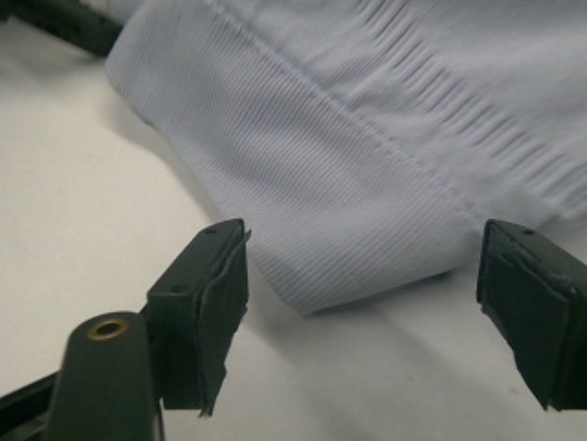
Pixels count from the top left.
| distance camera to point (92,215) | 14.7 centimetres |
| point (15,361) z-depth | 11.9 centimetres |
| Euclidean distance point (378,326) to point (279,210) | 5.0 centimetres |
